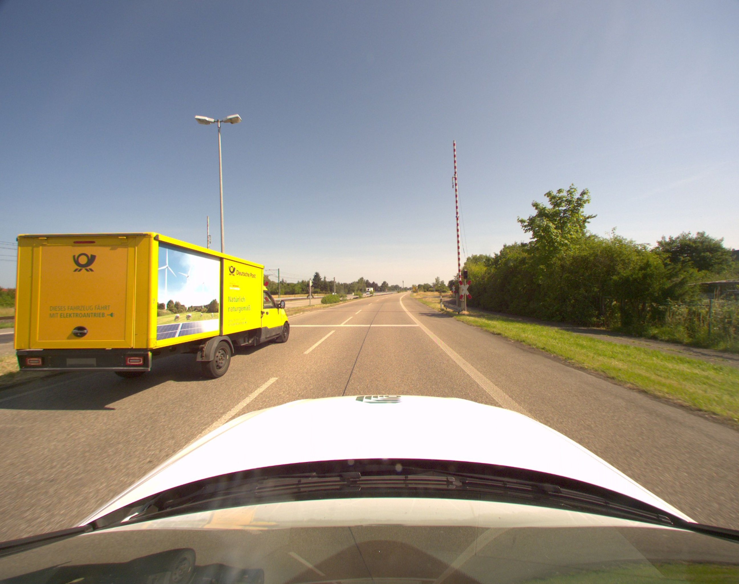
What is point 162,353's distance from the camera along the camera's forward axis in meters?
3.81

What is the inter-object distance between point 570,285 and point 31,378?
727 inches

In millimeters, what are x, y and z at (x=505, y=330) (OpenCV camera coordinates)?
(4754, 1426, 10080)

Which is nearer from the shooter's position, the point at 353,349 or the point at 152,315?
the point at 152,315

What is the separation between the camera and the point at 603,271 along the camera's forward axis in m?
13.3

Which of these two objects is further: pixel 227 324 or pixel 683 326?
pixel 683 326

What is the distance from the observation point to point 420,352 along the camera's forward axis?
6.75 m

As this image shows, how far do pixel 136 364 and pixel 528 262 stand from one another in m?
20.1

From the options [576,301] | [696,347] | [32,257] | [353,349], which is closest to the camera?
[32,257]

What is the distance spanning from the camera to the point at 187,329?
416cm

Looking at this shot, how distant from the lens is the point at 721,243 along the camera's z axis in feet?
126

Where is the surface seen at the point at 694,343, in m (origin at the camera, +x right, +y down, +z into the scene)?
(10.24, 1.67, 8.85)

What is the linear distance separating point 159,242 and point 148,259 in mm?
250

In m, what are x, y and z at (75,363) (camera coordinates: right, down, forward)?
(-2.90, 0.70, 2.69)

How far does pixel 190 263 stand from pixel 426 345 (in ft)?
19.3

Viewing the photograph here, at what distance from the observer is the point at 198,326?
4.39 metres

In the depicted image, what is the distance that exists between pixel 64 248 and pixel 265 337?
4793 millimetres

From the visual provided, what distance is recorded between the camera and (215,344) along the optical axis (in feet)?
18.2

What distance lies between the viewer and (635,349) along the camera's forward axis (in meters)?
7.69

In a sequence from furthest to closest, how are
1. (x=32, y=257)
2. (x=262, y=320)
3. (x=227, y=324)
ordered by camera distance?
(x=262, y=320) > (x=227, y=324) > (x=32, y=257)

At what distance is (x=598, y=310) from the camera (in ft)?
43.6

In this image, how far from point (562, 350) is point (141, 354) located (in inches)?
323

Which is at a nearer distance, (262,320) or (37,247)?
(37,247)
